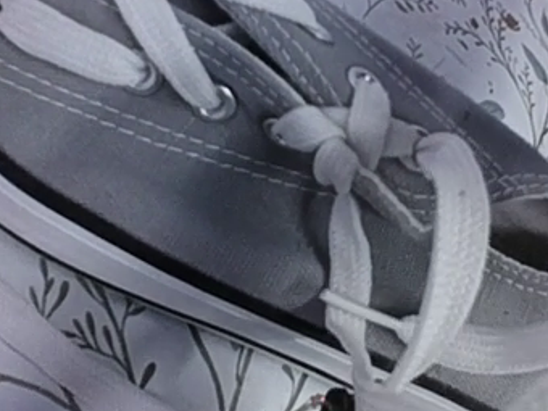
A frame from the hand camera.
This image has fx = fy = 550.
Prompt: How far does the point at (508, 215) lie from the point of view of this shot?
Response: 106mm

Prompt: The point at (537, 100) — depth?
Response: 229mm

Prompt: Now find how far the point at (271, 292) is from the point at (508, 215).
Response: 51mm

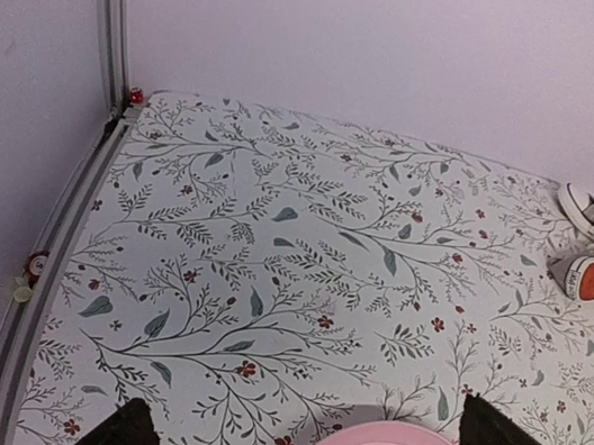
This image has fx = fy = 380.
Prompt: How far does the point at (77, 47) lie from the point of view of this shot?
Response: 387mm

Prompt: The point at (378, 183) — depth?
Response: 506mm

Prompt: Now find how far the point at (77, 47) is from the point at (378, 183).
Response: 431mm

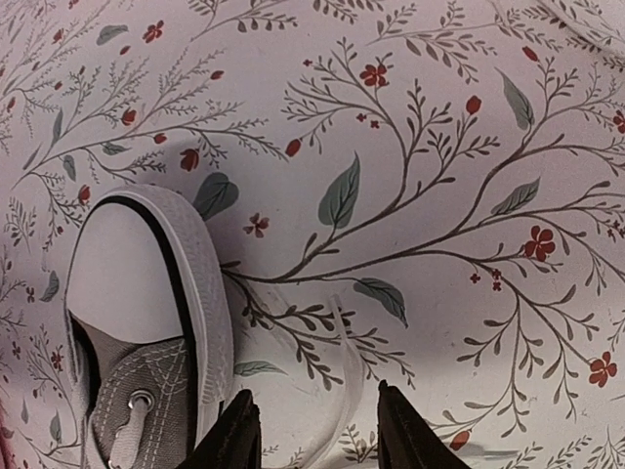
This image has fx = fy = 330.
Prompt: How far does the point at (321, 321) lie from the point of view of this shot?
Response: 135mm

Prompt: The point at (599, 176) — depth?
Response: 118mm

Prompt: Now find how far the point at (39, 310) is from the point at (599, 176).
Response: 334mm

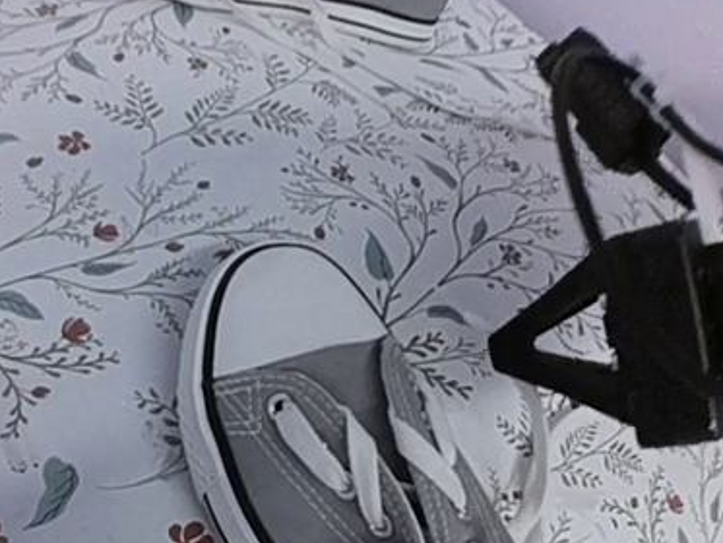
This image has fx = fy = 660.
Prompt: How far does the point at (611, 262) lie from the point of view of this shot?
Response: 188mm

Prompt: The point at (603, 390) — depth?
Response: 201mm

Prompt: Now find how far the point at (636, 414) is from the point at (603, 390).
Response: 18mm

